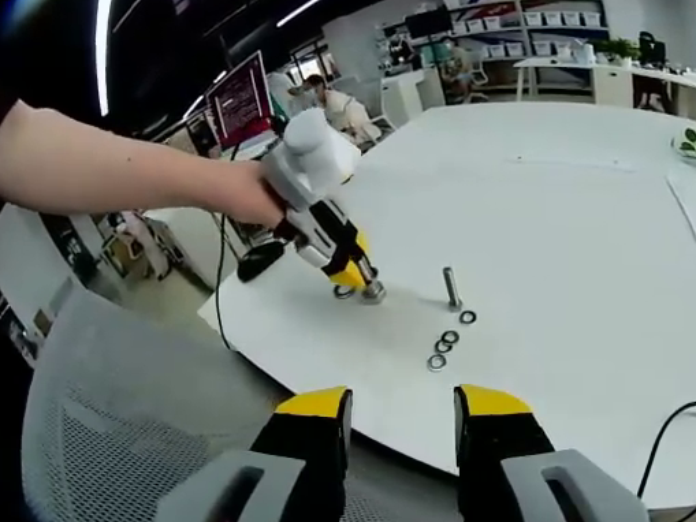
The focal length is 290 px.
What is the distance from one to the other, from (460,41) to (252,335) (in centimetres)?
613.2

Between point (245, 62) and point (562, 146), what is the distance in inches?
33.22

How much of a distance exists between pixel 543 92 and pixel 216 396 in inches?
229.81

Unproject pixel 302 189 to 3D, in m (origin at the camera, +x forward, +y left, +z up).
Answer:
(0.245, 0.040, 0.062)

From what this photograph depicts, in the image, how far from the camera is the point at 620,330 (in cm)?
18.7

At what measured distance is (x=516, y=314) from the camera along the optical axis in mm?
267

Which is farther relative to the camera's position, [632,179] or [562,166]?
[562,166]

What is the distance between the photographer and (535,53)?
3.35 meters

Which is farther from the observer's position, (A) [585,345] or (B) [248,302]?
(B) [248,302]

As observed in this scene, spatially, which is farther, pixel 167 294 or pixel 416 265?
pixel 167 294

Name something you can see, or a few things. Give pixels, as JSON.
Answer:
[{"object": "grey mesh chair", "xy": [112, 469]}]

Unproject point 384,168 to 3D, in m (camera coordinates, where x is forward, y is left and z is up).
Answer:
(0.714, -0.091, 0.238)

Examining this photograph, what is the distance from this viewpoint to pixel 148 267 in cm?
352.4

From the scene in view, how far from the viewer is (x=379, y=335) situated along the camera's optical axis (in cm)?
32.7

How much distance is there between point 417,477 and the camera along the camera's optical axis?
7.59 inches

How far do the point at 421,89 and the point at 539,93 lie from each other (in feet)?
7.49

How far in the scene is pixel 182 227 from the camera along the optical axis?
1.84m

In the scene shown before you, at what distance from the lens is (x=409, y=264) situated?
40.0cm
